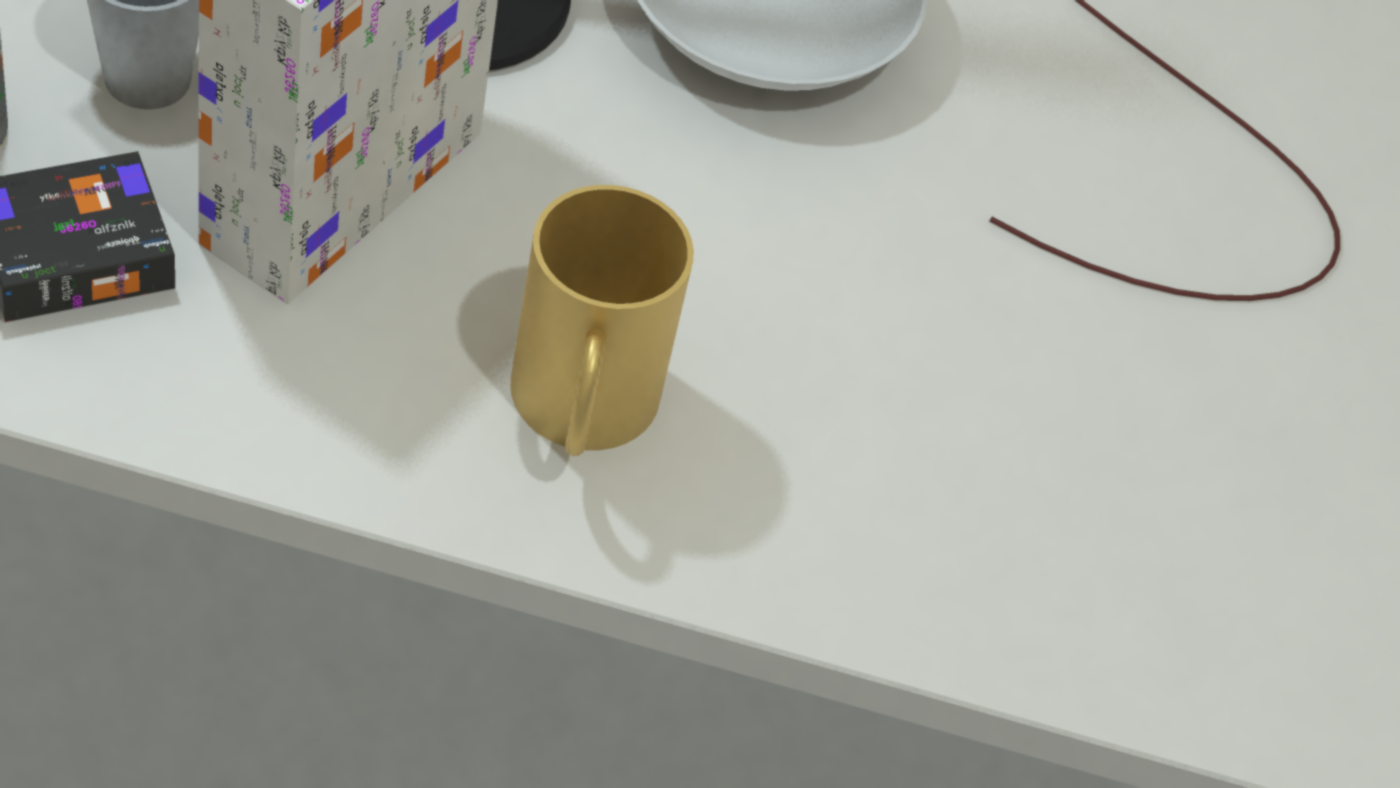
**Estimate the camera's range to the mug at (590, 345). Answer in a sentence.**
From the lens, the mug at (590, 345) is about 1.22 m away.

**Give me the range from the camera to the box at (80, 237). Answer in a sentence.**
The box at (80, 237) is at a depth of 1.31 m.

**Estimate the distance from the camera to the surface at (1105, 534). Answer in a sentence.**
The surface at (1105, 534) lies at roughly 1.33 m from the camera.

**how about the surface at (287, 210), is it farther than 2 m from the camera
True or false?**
False

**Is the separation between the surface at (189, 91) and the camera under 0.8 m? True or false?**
False

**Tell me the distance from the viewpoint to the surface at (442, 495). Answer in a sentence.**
In camera coordinates, the surface at (442, 495) has a depth of 1.28 m.

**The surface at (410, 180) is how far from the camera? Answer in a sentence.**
The photo places the surface at (410, 180) at a depth of 1.38 m.

